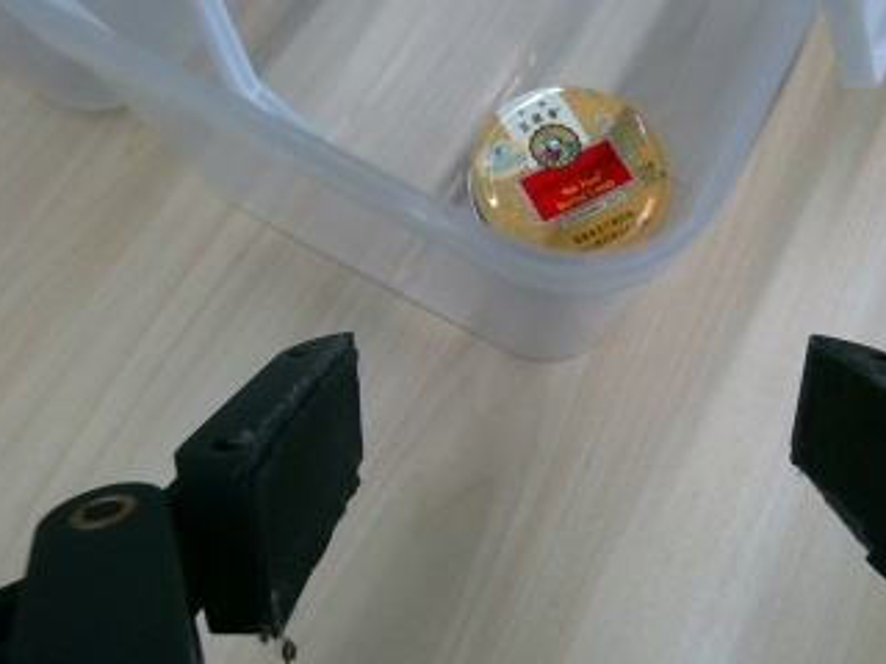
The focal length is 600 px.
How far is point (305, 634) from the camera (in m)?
0.191
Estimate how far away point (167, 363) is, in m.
0.212
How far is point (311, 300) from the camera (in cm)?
22.0
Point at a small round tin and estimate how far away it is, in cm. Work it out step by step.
Position in the image: (568, 167)
Edges: (472, 168), (665, 168)
Apparent size = 665 - 472 = 193 px
Physical size ≈ 6.8 cm
Depth = focal length * physical size / apparent size = 600 * 6.8 / 193 = 21.1 cm
